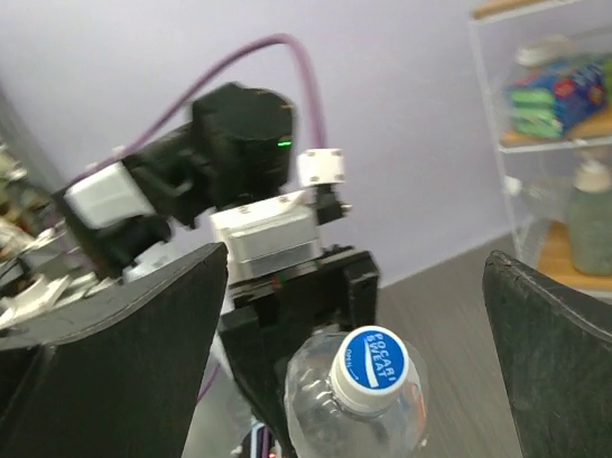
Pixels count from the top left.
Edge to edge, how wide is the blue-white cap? ~2.8 centimetres
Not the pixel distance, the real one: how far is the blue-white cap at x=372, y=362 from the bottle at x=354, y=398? ~1.5 centimetres
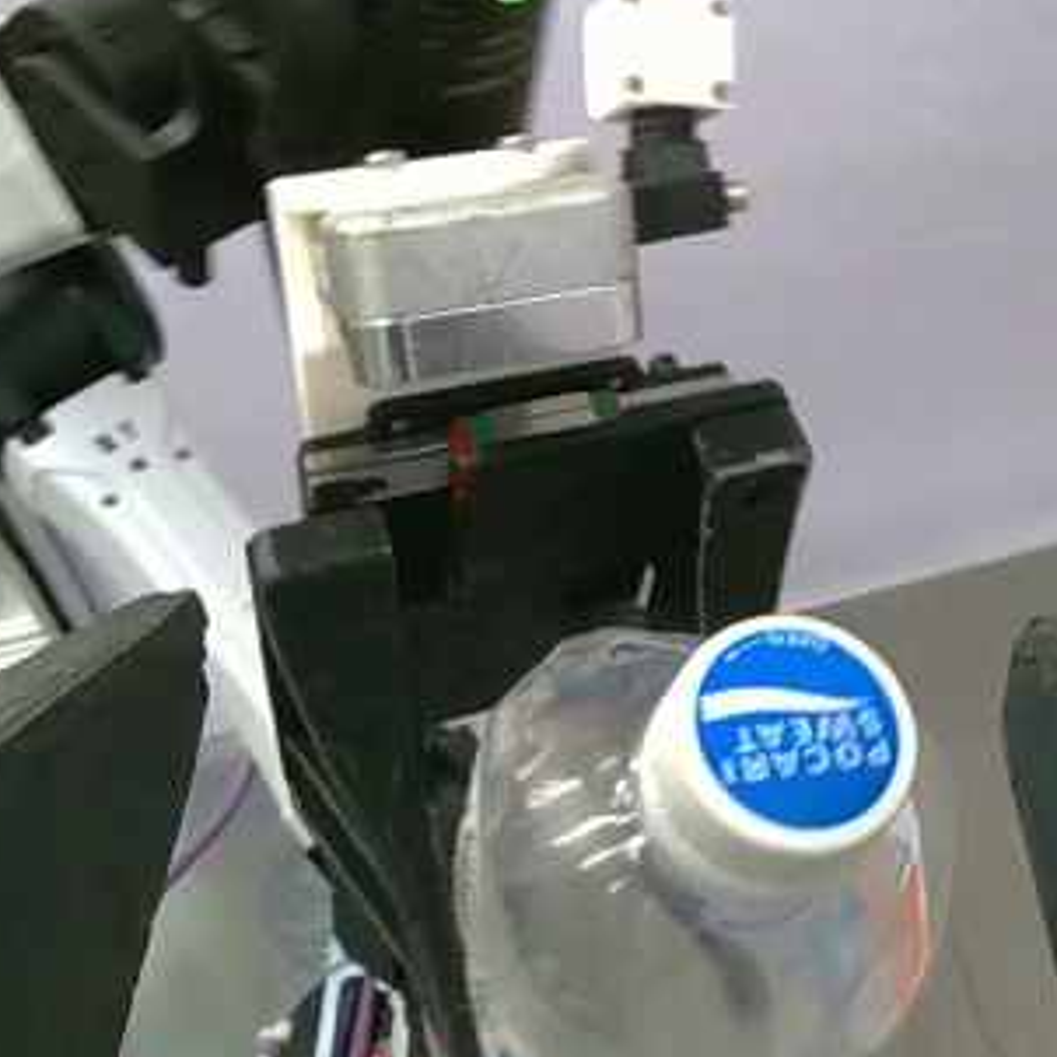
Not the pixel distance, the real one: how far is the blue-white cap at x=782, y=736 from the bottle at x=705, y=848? ~1.6 centimetres
